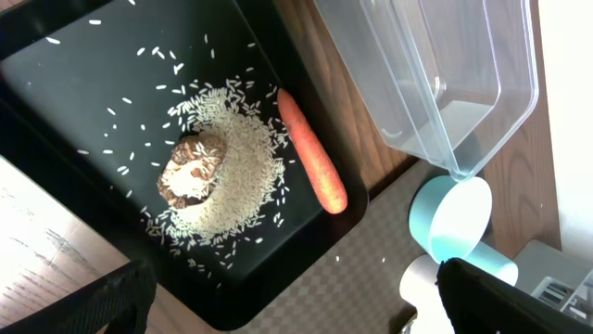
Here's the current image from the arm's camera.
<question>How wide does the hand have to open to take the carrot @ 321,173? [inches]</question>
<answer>~0.9 inches.</answer>
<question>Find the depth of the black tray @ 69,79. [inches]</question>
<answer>~7.8 inches.</answer>
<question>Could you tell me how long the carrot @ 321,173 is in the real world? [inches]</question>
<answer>~5.2 inches.</answer>
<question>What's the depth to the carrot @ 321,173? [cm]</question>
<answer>~28.7 centimetres.</answer>
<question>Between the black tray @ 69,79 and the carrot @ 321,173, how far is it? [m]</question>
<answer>~0.206 metres.</answer>
